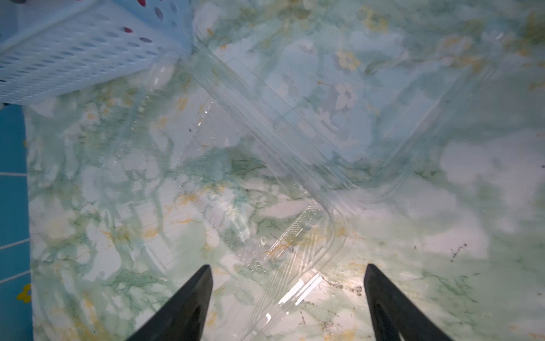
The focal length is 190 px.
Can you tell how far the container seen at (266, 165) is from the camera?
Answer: The depth of the container seen at (266, 165) is 174 millimeters.
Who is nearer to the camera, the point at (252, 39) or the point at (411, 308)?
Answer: When the point at (252, 39) and the point at (411, 308) are compared by distance to the camera, the closer is the point at (411, 308).
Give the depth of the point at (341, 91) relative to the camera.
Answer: Seen from the camera, the point at (341, 91) lies at a depth of 153 millimeters.
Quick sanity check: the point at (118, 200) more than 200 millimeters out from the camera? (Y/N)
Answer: Y
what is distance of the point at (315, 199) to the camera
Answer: Along the camera's viewing axis, the point at (315, 199) is 161 millimeters out.
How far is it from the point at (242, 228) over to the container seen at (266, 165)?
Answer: The point at (242, 228) and the container seen at (266, 165) sit about 62 millimeters from each other.
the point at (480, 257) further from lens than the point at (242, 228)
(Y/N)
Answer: N
